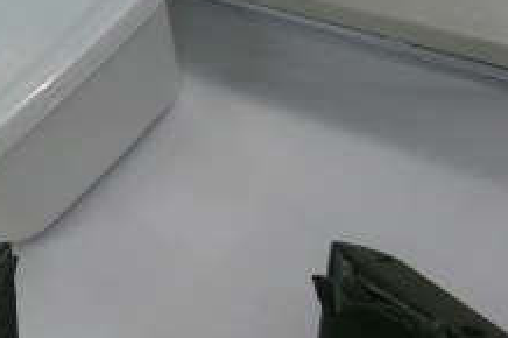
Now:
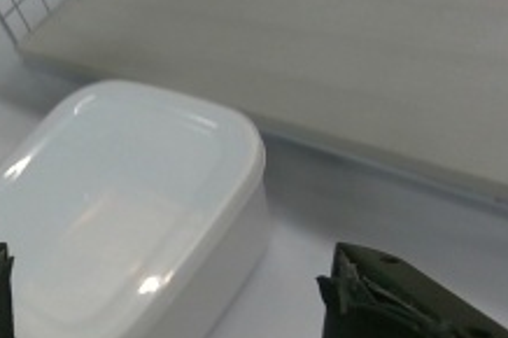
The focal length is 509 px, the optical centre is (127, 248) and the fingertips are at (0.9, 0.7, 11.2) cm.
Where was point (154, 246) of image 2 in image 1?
[34, 58]
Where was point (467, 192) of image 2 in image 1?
[376, 40]
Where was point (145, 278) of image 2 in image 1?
[21, 88]
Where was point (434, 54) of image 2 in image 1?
out of view
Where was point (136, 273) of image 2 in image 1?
[11, 84]
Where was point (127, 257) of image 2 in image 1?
[1, 70]
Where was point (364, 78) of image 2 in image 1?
out of view
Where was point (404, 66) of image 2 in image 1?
out of view
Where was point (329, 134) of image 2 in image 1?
out of view
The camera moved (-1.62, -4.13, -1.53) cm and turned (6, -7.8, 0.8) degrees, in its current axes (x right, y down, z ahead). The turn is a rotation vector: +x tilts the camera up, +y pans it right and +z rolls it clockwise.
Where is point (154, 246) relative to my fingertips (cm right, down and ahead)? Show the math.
Match in image 1: (34, 58)
Lens distortion: small
With the camera's turn undone = (34, 58) rotated by (-6, 7.8, -0.8) degrees = (104, 120)
Disparity in y = 120 - 246 = -126 px
Pixels from centre = 120 - 248 = -128 px
Depth = (focal length × move down - pixels from centre × move ahead) / disparity = (509 × (-4.13) - (-128) × (-1.53)) / (-126) = (-2102.17 - 195.84) / (-126) = -2298.01 / (-126) = 18.2 cm
Right of the camera = (x - centre x) × depth / focal length = (154 - 127) × 18.2 / 509 = 1.0 cm
Down from the camera = (y - centre y) × depth / focal length = (246 - 248) × 18.2 / 509 = -0.1 cm
From the fingertips = (right, down, depth) - fingertips = (1.0, -0.1, 18.2) - (0.9, 0.7, 11.2) = (0.1, -0.8, 7.0) cm
Between the fingers? no
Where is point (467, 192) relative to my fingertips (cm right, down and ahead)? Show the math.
Match in image 1: (376, 40)
Lens distortion: small
With the camera's turn undone = (376, 40) rotated by (-6, 7.8, -0.8) degrees = (454, 82)
Disparity in y = 82 - 192 = -110 px
Pixels from centre = 82 - 248 = -166 px
Depth = (focal length × move down - pixels from centre × move ahead) / disparity = (509 × (-4.13) - (-166) × (-1.53)) / (-110) = (-2102.17 - 253.98) / (-110) = -2356.15 / (-110) = 21.4 cm
Right of the camera ≈ 14.5 cm
Down from the camera ≈ -2.4 cm
From the fingertips = (right, down, depth) - fingertips = (14.5, -2.4, 21.4) - (0.9, 0.7, 11.2) = (13.6, -3.1, 10.2) cm
Between the fingers? no
